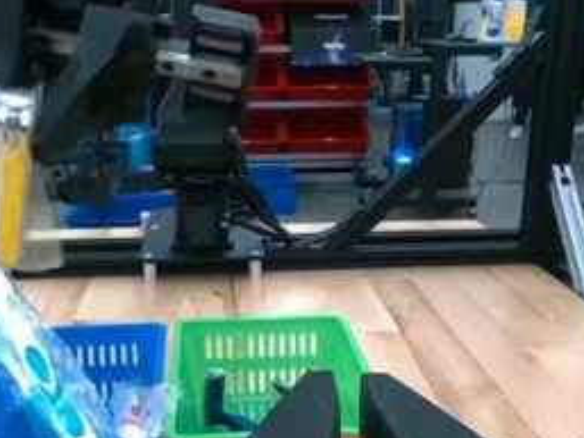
1. Is the spot at [423, 1] less than 2 m away from where the picture was taken? Answer yes or no.
no
2. Which of the spot at [435, 105] and the spot at [410, 234] is at the front, depth-wise?
spot at [410, 234]
3. How long would a straight line from the spot at [410, 234] to the spot at [423, 1] be, in m? Round it.
3.6
4. Depth to the spot at [403, 103], please. Report lengths in m. Round it.
3.8
5. Find the distance between the spot at [503, 1] and the spot at [48, 357]. Report lengths in m. Round it.
3.6
6. How far is the spot at [435, 105] located from the spot at [403, 103], in m? Round it.
0.2
7. Camera-to-spot at [503, 1] range, in m? Round it.
3.6
